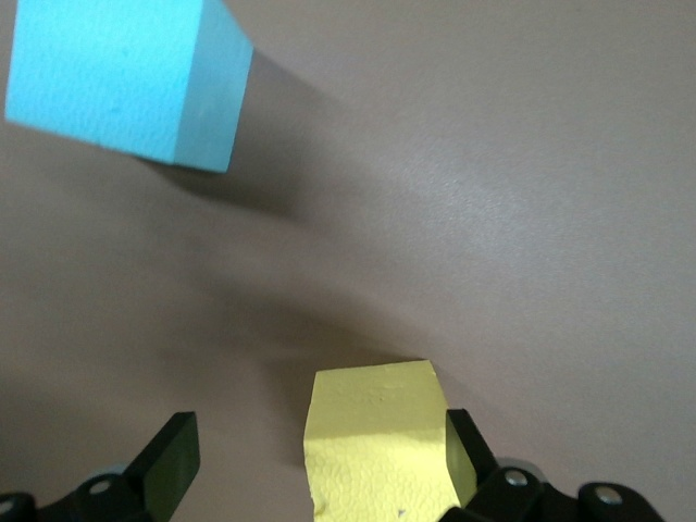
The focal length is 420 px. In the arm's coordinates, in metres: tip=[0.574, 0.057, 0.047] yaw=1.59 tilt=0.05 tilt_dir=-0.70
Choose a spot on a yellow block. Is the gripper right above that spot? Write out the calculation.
Yellow block: pixel (375, 440)
Spot straight below the gripper: (326, 392)
Error right in the image ≈ 0.020 m
Error up in the image ≈ -0.004 m
Image right, in the arm's axes = (cos(yaw), sin(yaw)) = (cos(1.59), sin(1.59)) = (-0.019, 1.000)
Image up, in the arm's axes = (-sin(yaw), cos(yaw)) = (-1.000, -0.019)
Move = error right · image right + error up · image up = 0.020 · (-0.019, 1.000) + (-0.004) · (-1.000, -0.019) = (0.004, 0.020) m
Goal = tip + move = (0.574, 0.057) + (0.004, 0.020) = (0.578, 0.077) m
Length of the move = √(0.004² + 0.020²) = 0.02040 m
Lined up (within 0.02 m)? 0.02040 ≥ 0.02, so no
